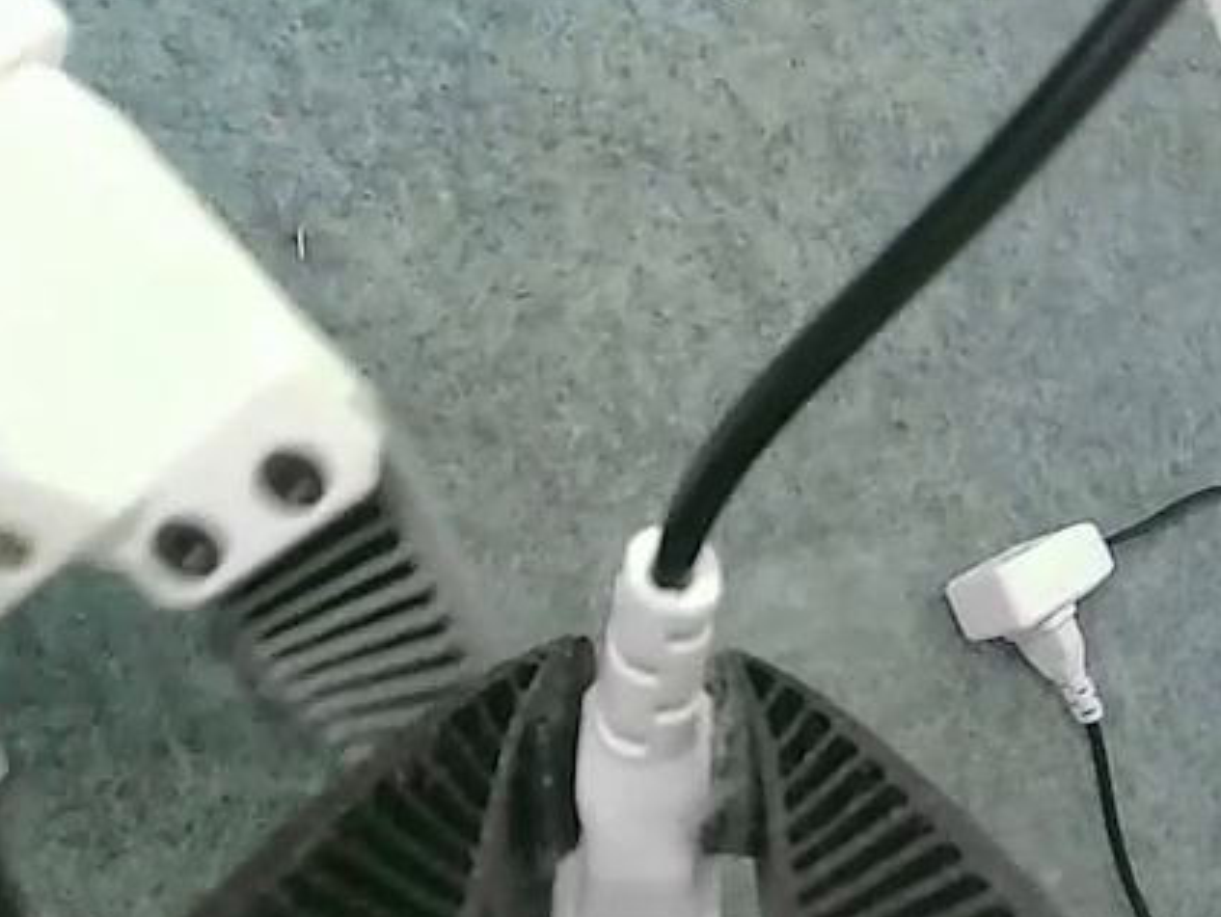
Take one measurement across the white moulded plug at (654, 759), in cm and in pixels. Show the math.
True size ≈ 1.1 cm
Opposite edges: (577, 759), (713, 759)
Apparent size = 713 - 577 = 136 px
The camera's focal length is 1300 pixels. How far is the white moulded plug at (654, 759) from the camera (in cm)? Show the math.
Depth = focal length * true size / apparent size = 1300 * 1.1 / 136 = 10.5 cm
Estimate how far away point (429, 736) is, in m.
0.11
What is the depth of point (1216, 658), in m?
0.46
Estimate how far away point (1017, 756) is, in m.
0.41
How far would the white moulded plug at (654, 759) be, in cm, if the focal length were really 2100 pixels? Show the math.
Depth = focal length * true size / apparent size = 2100 * 1.1 / 136 = 17.0 cm
